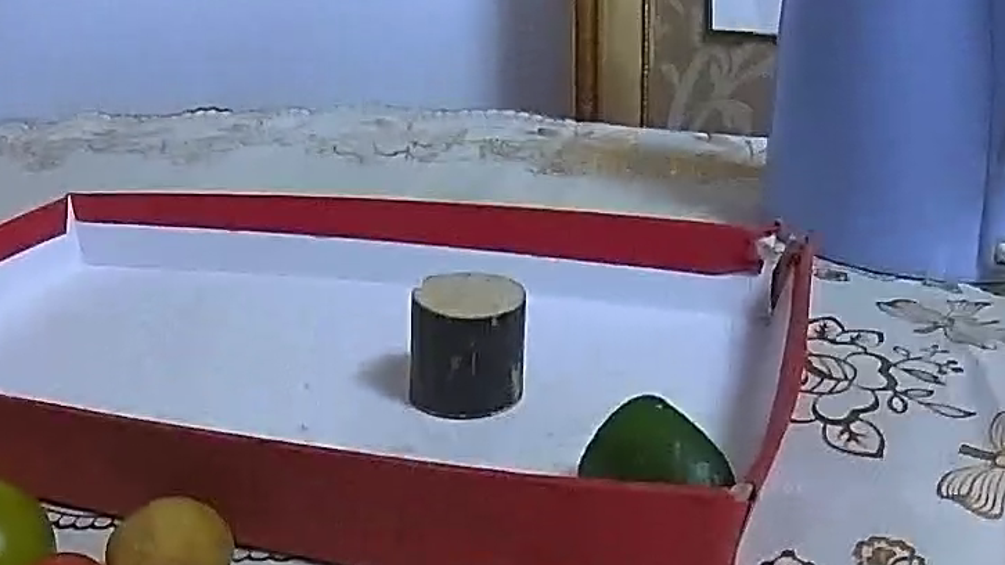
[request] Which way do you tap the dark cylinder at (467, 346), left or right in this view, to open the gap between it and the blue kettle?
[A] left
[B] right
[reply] [A] left
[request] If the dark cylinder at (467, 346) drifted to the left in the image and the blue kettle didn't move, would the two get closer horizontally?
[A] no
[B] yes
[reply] [A] no
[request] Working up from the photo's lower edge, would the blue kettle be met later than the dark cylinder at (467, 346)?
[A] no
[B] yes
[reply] [B] yes
